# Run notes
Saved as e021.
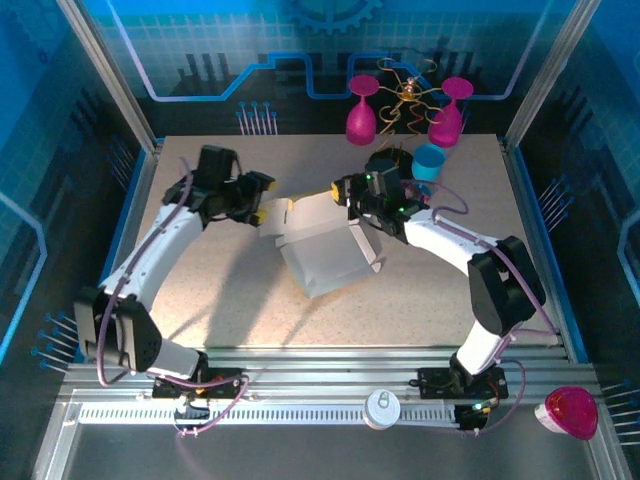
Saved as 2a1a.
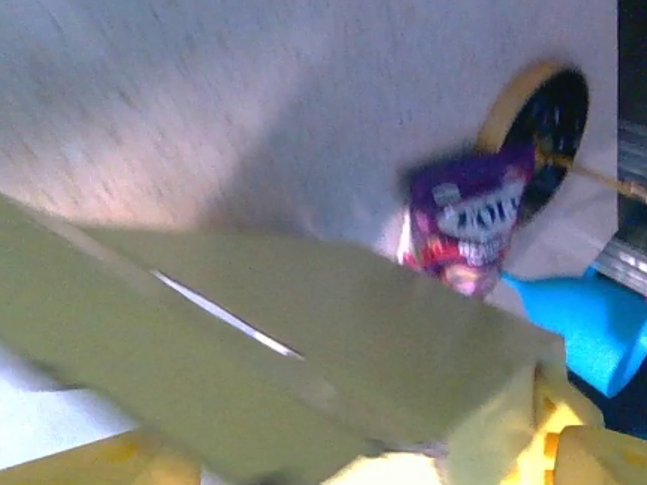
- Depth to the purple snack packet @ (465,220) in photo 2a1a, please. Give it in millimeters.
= 434
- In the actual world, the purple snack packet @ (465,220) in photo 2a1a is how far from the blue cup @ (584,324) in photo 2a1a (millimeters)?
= 132
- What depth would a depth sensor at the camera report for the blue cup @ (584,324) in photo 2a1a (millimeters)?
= 451
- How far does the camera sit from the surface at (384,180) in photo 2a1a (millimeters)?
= 408
